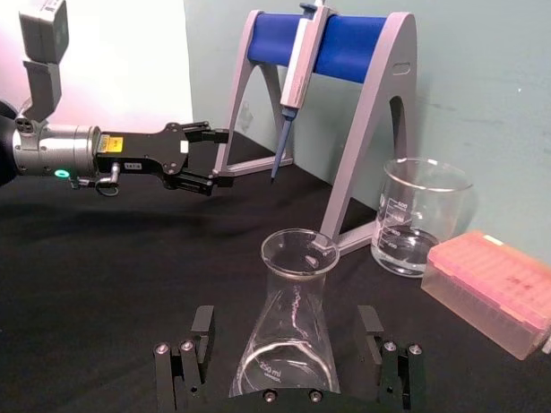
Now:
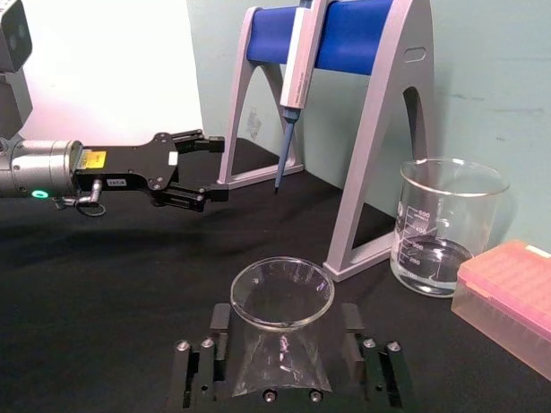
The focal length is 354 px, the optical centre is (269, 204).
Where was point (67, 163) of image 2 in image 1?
[90, 146]
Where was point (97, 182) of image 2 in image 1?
[115, 165]
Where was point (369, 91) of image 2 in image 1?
[361, 98]
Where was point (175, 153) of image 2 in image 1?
[185, 142]
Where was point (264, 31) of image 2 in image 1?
[266, 34]
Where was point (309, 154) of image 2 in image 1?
[298, 149]
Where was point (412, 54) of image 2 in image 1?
[399, 68]
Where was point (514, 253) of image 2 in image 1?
[474, 241]
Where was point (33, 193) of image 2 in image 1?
[56, 173]
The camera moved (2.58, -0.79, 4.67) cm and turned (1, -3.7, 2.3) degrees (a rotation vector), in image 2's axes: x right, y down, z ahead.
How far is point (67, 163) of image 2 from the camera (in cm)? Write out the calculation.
Match in image 1: (90, 146)
Lens distortion: small
With the camera's turn undone = (90, 146) rotated by (-1, 3.7, -2.3) degrees = (116, 160)
Disparity in x = 116 − 67 = 49 px
Pixels from centre = 116 − 269 = -153 px
Depth = (focal length × move right − pixels from centre × move ahead) / disparity = (354 × 2.58 − (-153) × 4.67) / 49 = (913.32 − (-714.51)) / 49 = 1627.83 / 49 = 33.2 cm
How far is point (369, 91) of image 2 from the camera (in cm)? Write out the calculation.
Match in image 1: (361, 98)
Lens distortion: small
With the camera's turn undone = (361, 98) rotated by (-1, 3.7, -2.3) degrees = (381, 99)
Disparity in x = 381 − 369 = 12 px
Pixels from centre = 381 − 269 = 112 px
Depth = (focal length × move right − pixels from centre × move ahead) / disparity = (354 × 2.58 − 112 × 4.67) / 12 = (913.32 − 523.04) / 12 = 390.28 / 12 = 32.5 cm
